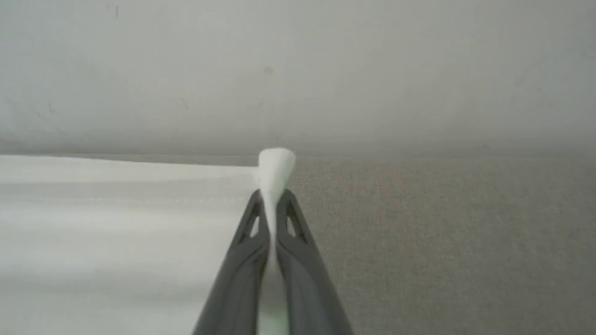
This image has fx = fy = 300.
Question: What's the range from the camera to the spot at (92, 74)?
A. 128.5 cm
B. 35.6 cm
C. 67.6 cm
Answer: B

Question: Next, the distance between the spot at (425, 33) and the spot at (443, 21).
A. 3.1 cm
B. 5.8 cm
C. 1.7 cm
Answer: C

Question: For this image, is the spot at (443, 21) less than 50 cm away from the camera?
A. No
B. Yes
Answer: B

